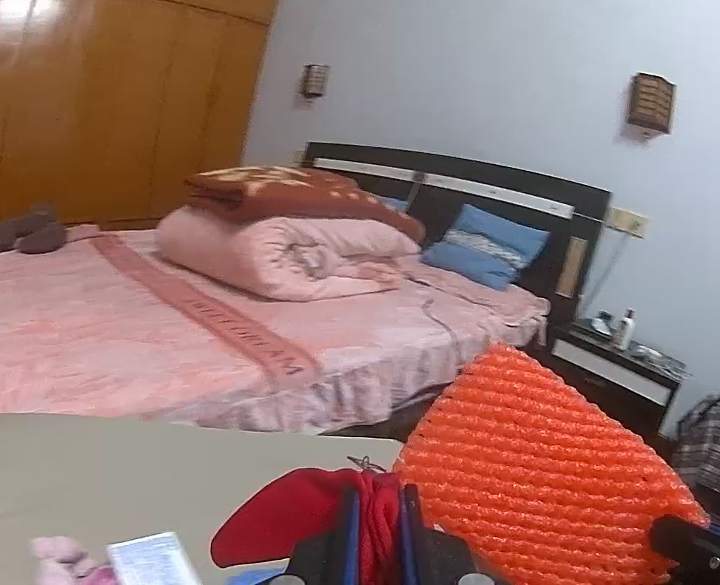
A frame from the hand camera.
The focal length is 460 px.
Compute the depth of the spot at (598, 327) in camera coordinates. A rough figure will do. 1.5 m from the camera.
At what distance from the camera does the spot at (471, 282) appear? A rough figure will do. I'd estimate 1.7 m.
What is the depth value of the spot at (200, 214)? A rough figure will do. It's roughly 1.3 m from the lens.
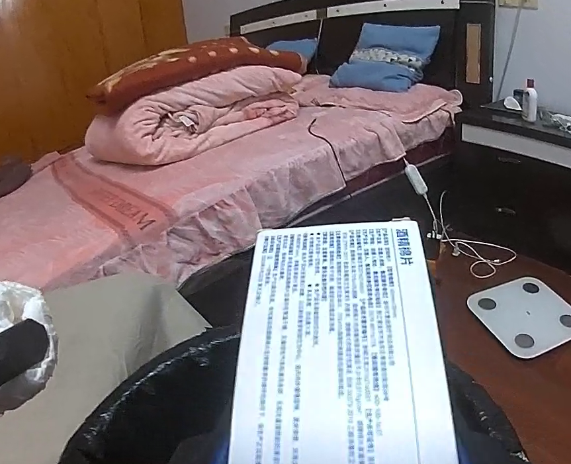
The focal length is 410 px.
Compute the depth of the spot at (431, 79) in camera coordinates. A rough figure will do. 1.5 m from the camera.
At what distance from the camera does the spot at (513, 318) appear? A rough figure will do. I'd estimate 1.0 m.
What is the depth value of the spot at (333, 341)? A rough figure will do. It's roughly 0.1 m from the lens.
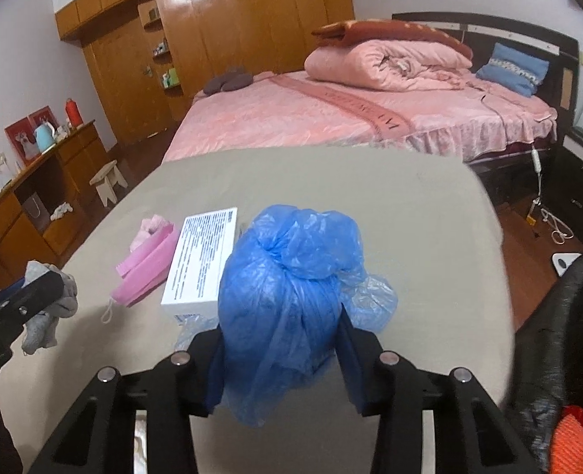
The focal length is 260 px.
Compute the depth of the spot at (85, 146) in camera coordinates. A rough figure will do. 1.6 m from the camera.
At what distance from the camera does the spot at (212, 166) appear? A rough figure will do. I'd estimate 0.4 m.
What is the depth value of the spot at (341, 265)? A rough figure will do. It's roughly 0.1 m from the lens.
